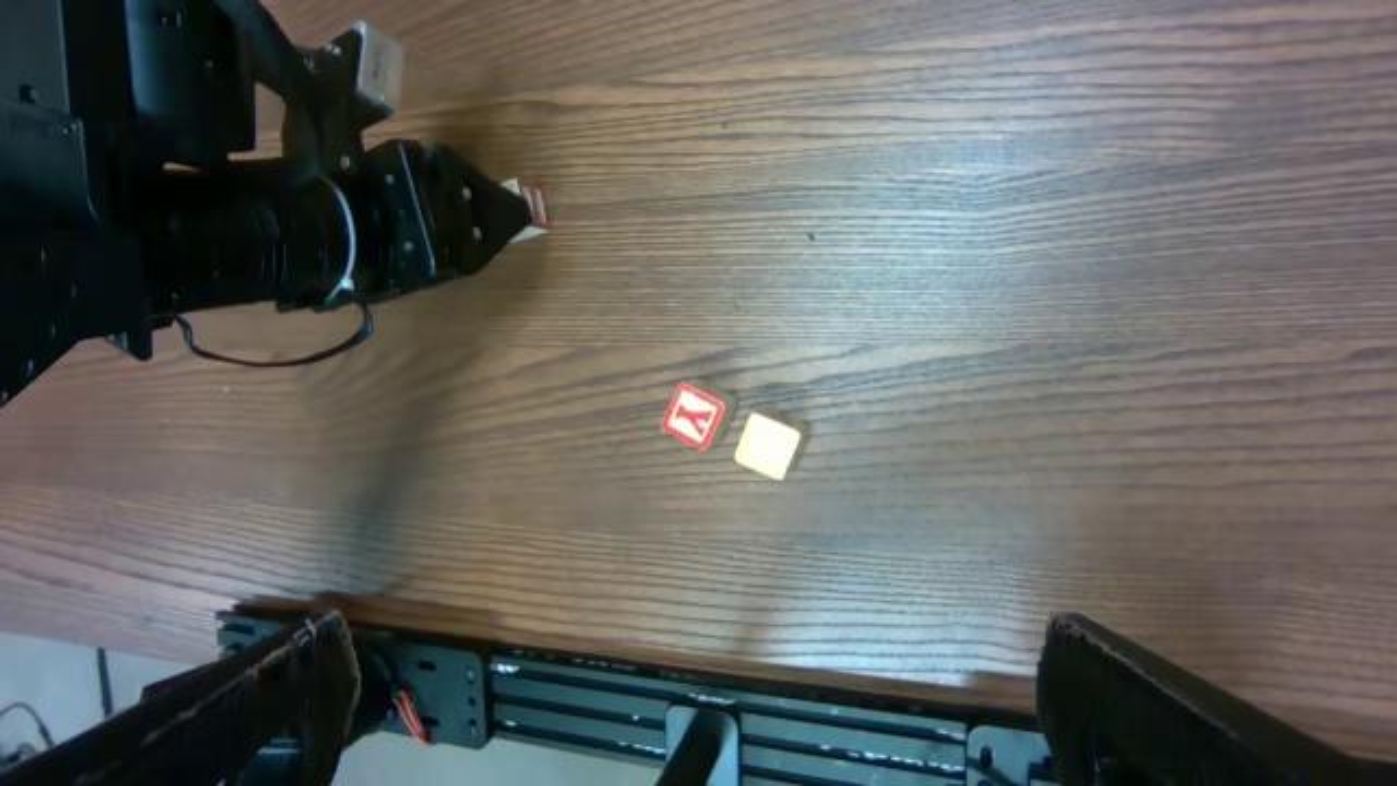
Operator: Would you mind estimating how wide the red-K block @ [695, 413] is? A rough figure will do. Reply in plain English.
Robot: Side to side, the width of the red-K block @ [695, 413] is about 3 centimeters.
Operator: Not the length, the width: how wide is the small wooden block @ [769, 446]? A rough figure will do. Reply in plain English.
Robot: The estimated width of the small wooden block @ [769, 446] is 3 centimeters.
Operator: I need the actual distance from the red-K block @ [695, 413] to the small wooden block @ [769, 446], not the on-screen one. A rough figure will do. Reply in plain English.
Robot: From the red-K block @ [695, 413] to the small wooden block @ [769, 446] it is 5 centimeters.
